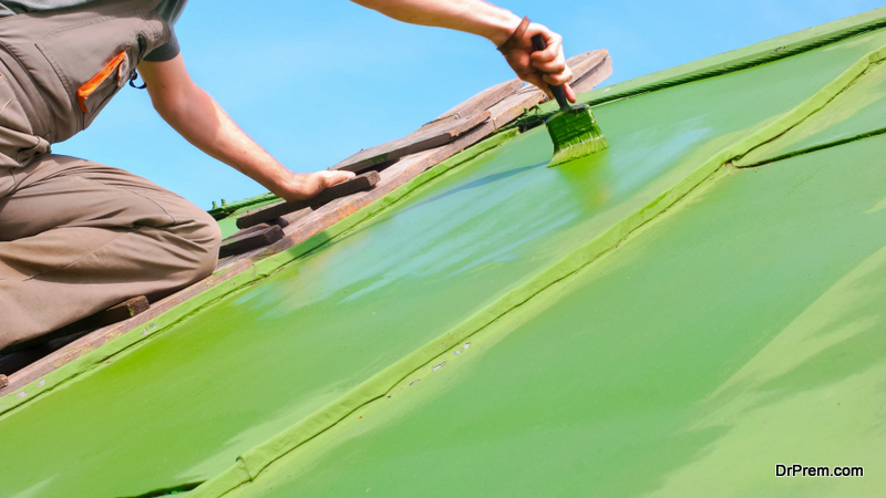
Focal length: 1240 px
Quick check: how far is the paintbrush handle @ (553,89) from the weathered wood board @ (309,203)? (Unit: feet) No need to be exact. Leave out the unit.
2
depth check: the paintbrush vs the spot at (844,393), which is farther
paintbrush
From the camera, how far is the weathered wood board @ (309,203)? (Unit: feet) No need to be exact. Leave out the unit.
9
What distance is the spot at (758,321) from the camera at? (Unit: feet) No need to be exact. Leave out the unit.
5
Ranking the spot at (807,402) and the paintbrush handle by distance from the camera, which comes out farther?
paintbrush handle
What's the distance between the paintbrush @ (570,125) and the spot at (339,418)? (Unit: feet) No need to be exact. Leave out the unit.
3
